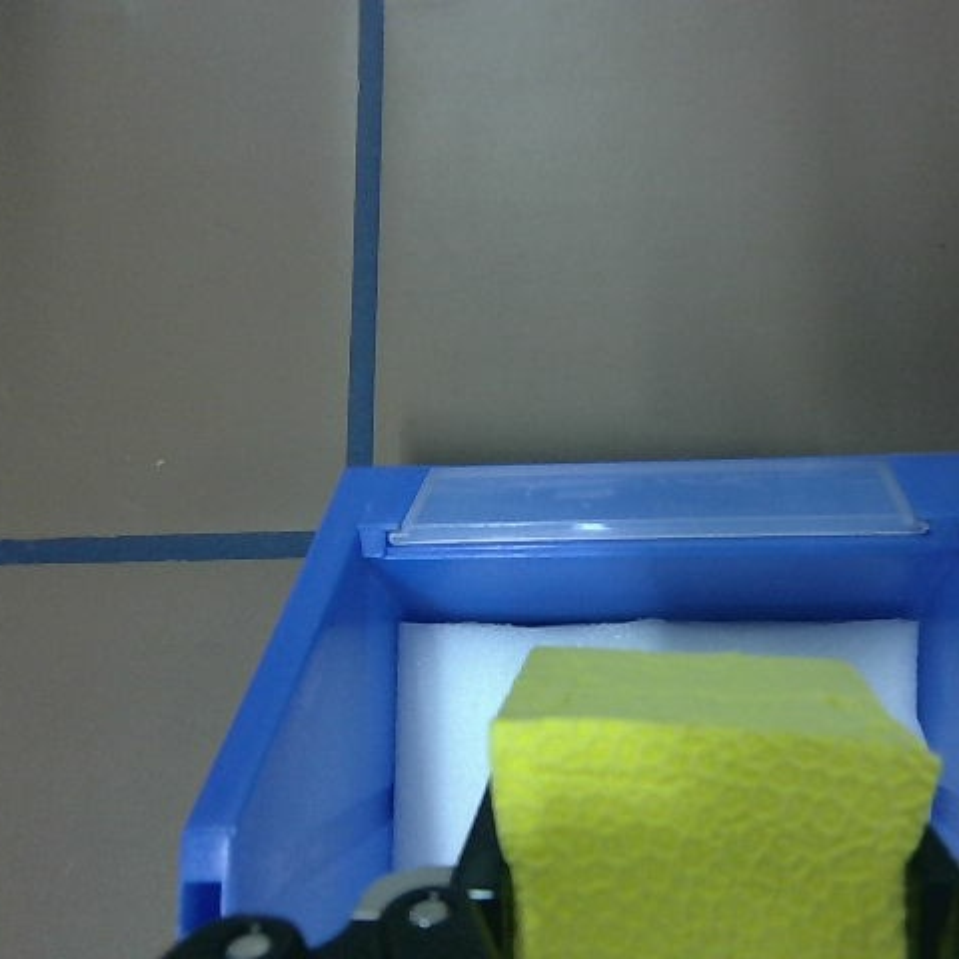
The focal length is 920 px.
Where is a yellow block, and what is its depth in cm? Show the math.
Pixel: (700, 808)
Edge pixels: (494, 803), (930, 803)
Apparent size = 930 - 494 = 436 px
Actual size ≈ 5.6 cm
Depth = focal length * actual size / apparent size = 920 * 5.6 / 436 = 11.8 cm
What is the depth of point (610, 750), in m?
0.12
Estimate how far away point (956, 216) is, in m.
0.34
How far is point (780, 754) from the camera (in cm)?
11.8
